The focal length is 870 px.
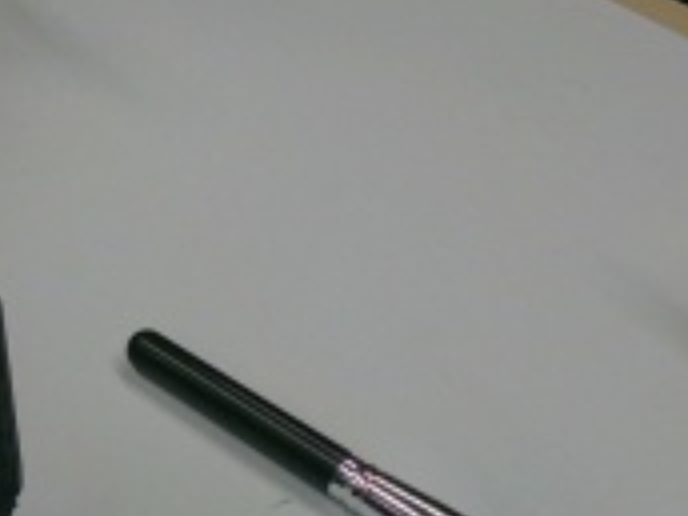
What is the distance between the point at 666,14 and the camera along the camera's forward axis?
57.8cm

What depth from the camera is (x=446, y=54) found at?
44.8cm

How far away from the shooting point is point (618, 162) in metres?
0.381

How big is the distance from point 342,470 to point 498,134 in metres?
0.214

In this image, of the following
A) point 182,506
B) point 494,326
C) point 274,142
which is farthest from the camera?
point 274,142

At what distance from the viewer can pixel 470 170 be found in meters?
0.363

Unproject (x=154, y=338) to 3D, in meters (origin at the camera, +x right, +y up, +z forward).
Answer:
(-0.054, -0.023, 0.250)

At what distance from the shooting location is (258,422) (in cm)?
23.1

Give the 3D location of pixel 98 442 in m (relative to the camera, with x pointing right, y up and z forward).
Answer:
(-0.066, -0.049, 0.232)

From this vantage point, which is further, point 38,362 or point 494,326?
point 494,326

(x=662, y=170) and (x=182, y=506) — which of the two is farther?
(x=662, y=170)

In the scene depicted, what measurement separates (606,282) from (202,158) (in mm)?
162

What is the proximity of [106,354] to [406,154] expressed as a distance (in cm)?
16.2

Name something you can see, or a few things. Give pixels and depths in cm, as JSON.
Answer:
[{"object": "makeup brush", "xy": [374, 506], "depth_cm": 21.6}]

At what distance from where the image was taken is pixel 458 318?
28.8 cm

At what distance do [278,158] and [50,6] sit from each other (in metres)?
0.170

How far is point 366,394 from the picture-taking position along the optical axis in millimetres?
257

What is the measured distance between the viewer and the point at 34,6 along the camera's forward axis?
0.436 meters
